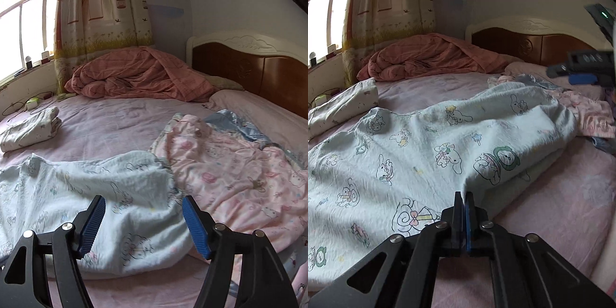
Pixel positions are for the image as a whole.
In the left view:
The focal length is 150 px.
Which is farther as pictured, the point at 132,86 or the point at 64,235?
the point at 132,86

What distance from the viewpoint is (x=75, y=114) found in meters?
0.61

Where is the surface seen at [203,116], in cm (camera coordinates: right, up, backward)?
(20.3, 15.5, -56.0)

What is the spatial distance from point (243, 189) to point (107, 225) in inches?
9.74

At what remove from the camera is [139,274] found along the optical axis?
0.487 feet

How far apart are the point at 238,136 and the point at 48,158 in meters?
0.61

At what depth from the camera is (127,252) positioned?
157 millimetres

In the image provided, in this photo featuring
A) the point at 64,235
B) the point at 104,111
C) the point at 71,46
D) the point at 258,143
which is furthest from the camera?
the point at 71,46

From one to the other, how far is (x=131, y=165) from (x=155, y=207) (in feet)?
0.29

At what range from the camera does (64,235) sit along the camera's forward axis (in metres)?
0.06

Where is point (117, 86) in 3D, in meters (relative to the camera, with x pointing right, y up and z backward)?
(-0.209, 0.401, -0.782)

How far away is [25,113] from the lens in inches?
29.79

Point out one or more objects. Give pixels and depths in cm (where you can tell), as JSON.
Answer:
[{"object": "pink printed garment", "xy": [238, 166], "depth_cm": 30.6}, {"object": "headboard", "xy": [262, 69]}, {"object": "rumpled reddish quilt", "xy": [139, 73], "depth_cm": 80.3}]

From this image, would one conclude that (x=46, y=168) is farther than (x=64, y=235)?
Yes

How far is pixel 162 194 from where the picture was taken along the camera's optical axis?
0.19m

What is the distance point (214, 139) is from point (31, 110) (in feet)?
4.04

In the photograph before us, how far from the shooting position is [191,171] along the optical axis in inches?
11.20

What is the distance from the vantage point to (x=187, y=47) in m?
1.16
